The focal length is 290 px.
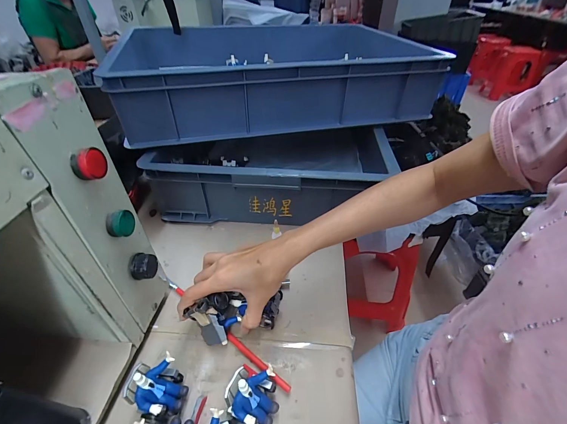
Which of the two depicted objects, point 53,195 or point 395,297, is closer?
point 53,195

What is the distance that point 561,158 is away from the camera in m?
0.221

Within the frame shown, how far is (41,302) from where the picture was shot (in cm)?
31.7

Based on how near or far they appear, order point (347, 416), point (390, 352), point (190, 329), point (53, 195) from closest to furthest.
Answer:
1. point (53, 195)
2. point (347, 416)
3. point (190, 329)
4. point (390, 352)

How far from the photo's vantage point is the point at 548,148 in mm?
223

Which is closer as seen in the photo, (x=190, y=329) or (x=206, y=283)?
(x=206, y=283)

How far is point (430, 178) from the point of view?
1.168 feet

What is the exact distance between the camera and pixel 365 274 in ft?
4.266

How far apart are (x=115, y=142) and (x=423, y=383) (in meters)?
0.639

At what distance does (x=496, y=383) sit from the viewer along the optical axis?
0.219 m

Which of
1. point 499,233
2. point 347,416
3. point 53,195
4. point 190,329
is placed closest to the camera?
point 53,195

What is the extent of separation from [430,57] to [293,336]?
1.712 feet

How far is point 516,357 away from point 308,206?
13.81 inches

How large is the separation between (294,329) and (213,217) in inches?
10.42

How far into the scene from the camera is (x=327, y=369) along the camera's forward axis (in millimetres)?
333

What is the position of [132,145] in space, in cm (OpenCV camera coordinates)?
(-25.2, -11.0, 49.5)

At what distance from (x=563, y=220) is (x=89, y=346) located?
1.495ft

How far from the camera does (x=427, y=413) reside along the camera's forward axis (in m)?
0.320

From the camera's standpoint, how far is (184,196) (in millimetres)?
528

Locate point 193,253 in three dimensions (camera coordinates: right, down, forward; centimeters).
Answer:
(-15.4, 7.3, 49.5)

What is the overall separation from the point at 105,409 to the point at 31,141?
261 millimetres

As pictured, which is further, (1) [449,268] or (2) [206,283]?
(1) [449,268]

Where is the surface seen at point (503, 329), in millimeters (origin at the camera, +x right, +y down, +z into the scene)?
(166, 89, 212)
